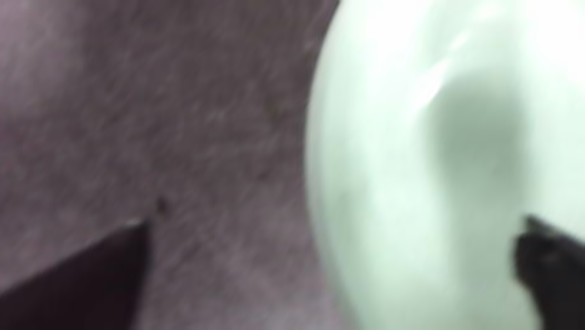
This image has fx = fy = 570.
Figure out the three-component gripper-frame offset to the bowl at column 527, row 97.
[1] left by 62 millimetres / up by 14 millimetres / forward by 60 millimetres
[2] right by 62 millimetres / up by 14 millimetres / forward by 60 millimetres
2
